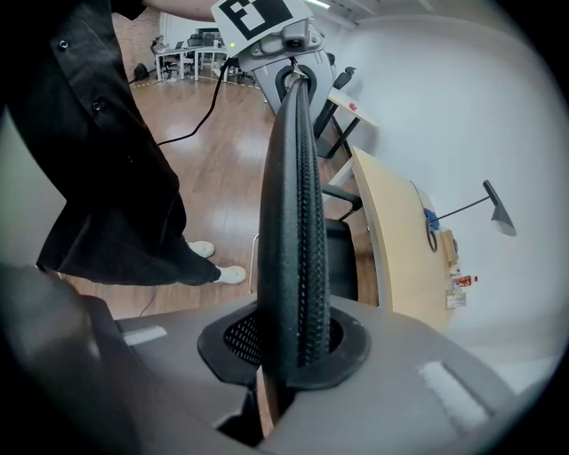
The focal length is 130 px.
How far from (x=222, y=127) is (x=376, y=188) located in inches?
70.86

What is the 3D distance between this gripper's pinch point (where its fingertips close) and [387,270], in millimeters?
427

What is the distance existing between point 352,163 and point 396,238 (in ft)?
1.357

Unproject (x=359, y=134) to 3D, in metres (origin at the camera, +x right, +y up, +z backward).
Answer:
(1.166, 1.450, -1.790)

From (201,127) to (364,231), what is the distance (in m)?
2.372

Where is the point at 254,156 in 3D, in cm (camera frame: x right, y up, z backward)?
(-36.0, 72.6, -134.3)

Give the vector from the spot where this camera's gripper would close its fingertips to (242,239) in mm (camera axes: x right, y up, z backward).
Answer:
(-345, -70, -892)

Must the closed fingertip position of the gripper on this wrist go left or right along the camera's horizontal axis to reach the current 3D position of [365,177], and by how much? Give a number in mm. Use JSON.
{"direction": "right", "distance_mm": 335}

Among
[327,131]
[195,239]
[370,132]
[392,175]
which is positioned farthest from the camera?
[327,131]

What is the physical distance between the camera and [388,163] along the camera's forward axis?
1.325 m

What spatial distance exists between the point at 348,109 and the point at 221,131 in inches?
56.17

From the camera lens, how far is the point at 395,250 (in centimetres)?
40.0

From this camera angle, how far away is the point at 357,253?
1.345 m

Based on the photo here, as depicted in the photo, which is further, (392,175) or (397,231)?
(392,175)

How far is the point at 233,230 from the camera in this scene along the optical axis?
997 millimetres

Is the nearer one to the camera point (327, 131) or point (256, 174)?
point (256, 174)

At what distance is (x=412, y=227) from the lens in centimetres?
51.5

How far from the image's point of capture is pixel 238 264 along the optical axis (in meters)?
0.922

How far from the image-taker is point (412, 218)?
1.815 ft

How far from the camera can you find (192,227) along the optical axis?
888 millimetres

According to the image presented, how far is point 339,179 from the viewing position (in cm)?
73.3

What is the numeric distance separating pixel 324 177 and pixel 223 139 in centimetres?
128.3

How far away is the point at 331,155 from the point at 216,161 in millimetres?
1556

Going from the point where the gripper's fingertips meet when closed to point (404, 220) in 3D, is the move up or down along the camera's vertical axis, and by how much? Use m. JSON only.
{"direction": "up", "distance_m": 0.066}

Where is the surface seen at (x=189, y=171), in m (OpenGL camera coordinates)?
(-0.898, 0.473, -1.021)

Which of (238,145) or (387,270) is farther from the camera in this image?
(238,145)

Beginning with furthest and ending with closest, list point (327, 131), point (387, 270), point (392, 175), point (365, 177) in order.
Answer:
point (327, 131) → point (392, 175) → point (365, 177) → point (387, 270)
